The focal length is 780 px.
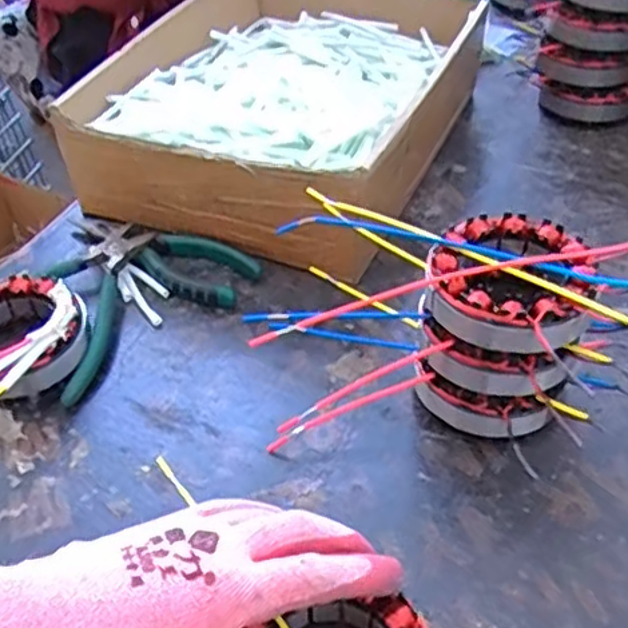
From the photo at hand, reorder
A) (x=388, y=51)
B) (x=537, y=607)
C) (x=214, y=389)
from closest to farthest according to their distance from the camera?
(x=537, y=607)
(x=214, y=389)
(x=388, y=51)

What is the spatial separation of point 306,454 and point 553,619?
0.493 feet

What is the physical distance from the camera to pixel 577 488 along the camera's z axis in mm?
413

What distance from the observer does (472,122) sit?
700 mm

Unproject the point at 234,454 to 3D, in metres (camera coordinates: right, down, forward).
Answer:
(-0.045, 0.079, 0.436)

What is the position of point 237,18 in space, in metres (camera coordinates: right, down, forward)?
(-0.073, -0.281, 0.742)

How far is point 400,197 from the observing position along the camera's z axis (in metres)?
0.580

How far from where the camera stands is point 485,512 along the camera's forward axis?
404 mm

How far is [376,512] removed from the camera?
408 mm

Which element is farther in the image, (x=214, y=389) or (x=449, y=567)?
(x=214, y=389)

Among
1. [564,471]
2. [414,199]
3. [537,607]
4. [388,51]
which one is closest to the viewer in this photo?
[537,607]

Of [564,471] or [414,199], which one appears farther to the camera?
[414,199]

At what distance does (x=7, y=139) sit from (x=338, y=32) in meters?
0.791

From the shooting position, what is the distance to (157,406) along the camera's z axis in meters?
0.462

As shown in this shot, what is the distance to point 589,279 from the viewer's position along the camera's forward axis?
0.393 metres

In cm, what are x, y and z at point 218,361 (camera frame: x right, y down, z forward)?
(-6.0, 3.0, 48.9)

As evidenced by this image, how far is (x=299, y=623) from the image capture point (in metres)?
0.349

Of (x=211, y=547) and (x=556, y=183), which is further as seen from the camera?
(x=556, y=183)

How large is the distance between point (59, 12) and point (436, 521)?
89.4 centimetres

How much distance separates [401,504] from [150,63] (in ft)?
1.348

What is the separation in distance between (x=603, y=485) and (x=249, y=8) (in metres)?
0.562

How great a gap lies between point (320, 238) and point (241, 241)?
0.206 ft

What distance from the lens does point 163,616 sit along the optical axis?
0.283 metres
